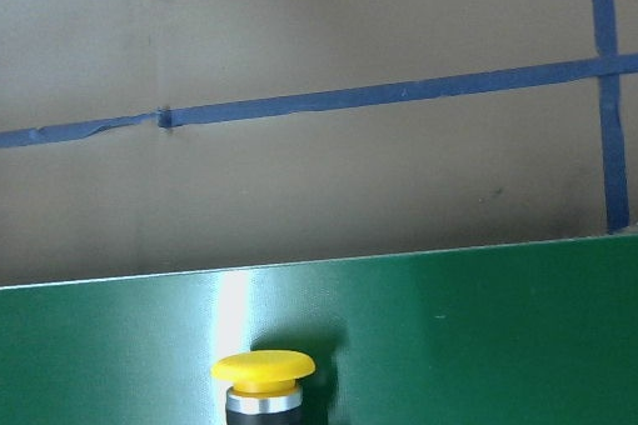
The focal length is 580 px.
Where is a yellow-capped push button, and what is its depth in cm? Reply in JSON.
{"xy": [267, 373], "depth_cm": 22.3}
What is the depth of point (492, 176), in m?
0.29
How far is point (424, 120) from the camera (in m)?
0.30
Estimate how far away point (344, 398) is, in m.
0.24
